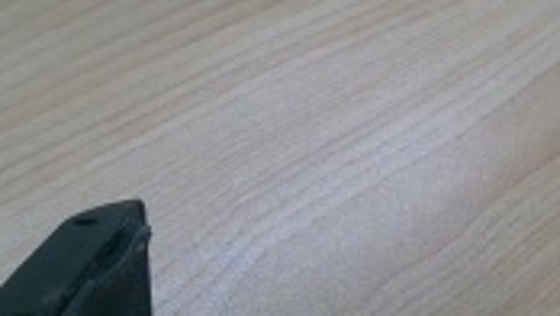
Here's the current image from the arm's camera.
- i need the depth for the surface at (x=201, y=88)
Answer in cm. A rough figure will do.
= 19
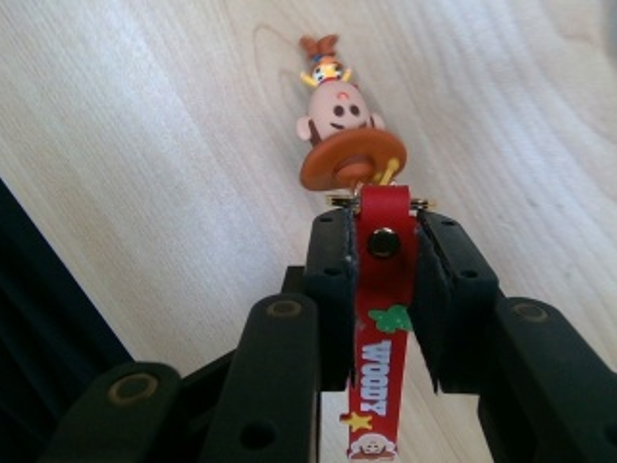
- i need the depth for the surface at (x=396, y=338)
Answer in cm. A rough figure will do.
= 9
